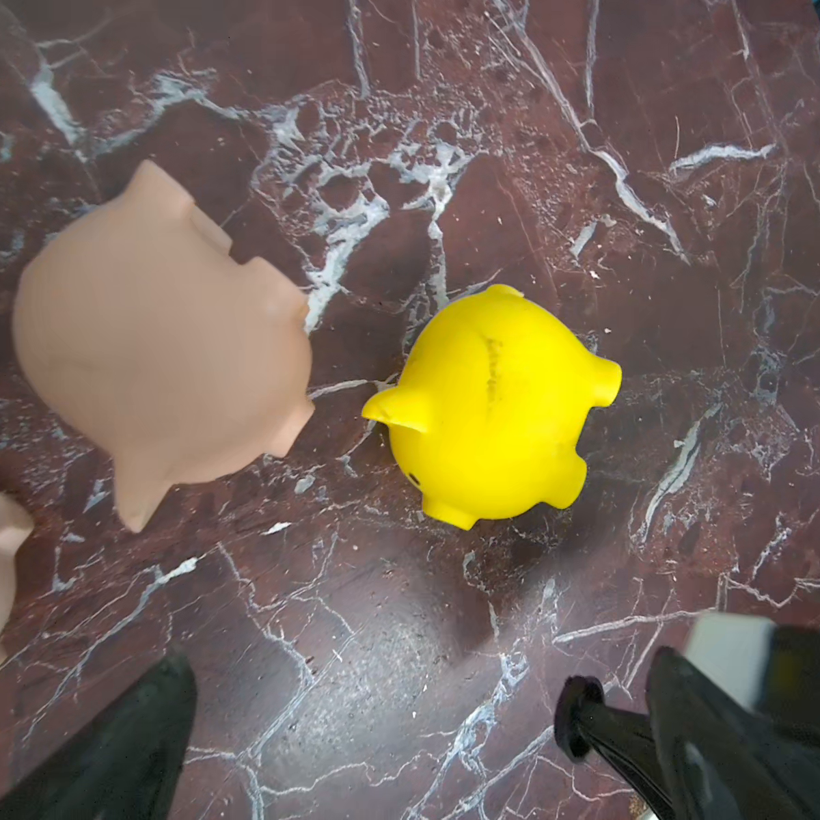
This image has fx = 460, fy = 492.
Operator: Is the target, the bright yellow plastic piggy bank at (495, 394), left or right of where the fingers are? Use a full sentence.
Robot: To bring the tool in line with the bright yellow plastic piggy bank at (495, 394), nudge it right.
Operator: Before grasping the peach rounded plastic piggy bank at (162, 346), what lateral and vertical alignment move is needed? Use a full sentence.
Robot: To center the peach rounded plastic piggy bank at (162, 346) on the tool axis, the gripper moves 0.09 m left and 0.03 m up.
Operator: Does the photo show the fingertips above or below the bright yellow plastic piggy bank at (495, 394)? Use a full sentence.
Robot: In the photo, the fingertips are below the bright yellow plastic piggy bank at (495, 394).
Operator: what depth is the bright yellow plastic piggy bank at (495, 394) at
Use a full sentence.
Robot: From the lens, the bright yellow plastic piggy bank at (495, 394) is about 0.21 m away.
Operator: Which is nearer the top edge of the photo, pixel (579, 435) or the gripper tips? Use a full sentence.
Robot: Pixel (579, 435) is nearer the top of the photo than the gripper tips.
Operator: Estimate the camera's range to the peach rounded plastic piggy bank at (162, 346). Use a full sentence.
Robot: The z-distance from the camera to the peach rounded plastic piggy bank at (162, 346) is 0.16 m.
